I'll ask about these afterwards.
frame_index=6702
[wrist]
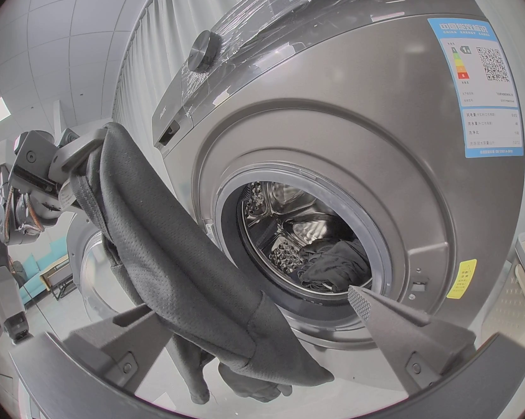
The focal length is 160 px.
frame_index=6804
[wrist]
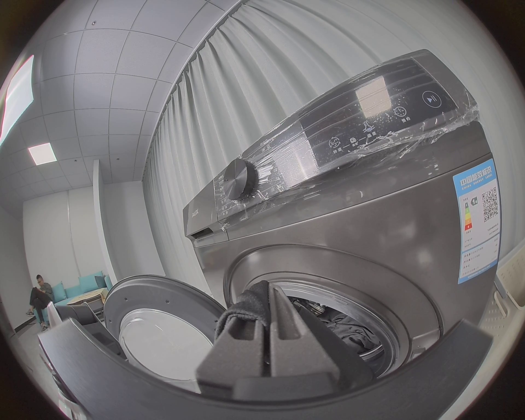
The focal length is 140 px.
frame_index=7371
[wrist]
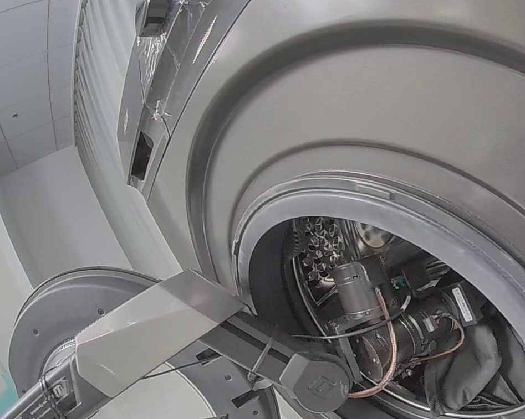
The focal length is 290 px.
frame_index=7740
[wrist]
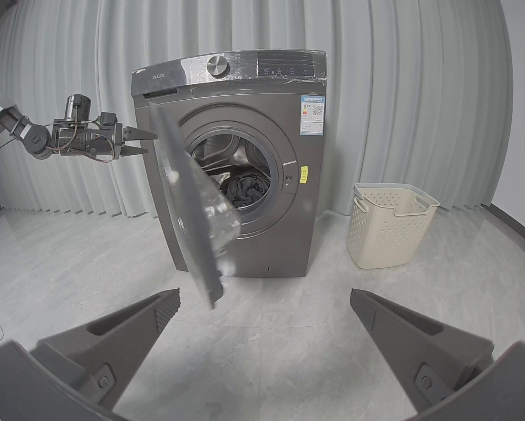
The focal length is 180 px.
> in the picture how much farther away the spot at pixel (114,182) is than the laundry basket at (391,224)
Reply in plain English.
The front-to-back separation from the laundry basket at (391,224) back to the spot at pixel (114,182) is 41 cm.
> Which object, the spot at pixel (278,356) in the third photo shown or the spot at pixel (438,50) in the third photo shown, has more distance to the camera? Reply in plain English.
Of the spot at pixel (278,356) in the third photo shown and the spot at pixel (438,50) in the third photo shown, the more remote from the camera is the spot at pixel (278,356) in the third photo shown.
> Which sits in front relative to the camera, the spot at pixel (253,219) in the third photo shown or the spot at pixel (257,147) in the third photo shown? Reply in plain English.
Looking at the spot at pixel (253,219) in the third photo shown and the spot at pixel (257,147) in the third photo shown, the camera sits closer to the spot at pixel (257,147) in the third photo shown.
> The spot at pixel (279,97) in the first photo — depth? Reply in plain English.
The camera sees the spot at pixel (279,97) in the first photo at a depth of 14 cm.
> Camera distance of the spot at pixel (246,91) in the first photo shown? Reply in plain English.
The photo places the spot at pixel (246,91) in the first photo shown at a depth of 16 cm.
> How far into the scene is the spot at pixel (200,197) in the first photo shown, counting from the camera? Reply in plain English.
The z-distance from the camera to the spot at pixel (200,197) in the first photo shown is 33 cm.
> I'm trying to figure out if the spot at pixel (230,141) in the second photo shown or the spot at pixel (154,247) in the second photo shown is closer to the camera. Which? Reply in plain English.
Of the two, the spot at pixel (230,141) in the second photo shown and the spot at pixel (154,247) in the second photo shown, the one nearest the camera is the spot at pixel (230,141) in the second photo shown.
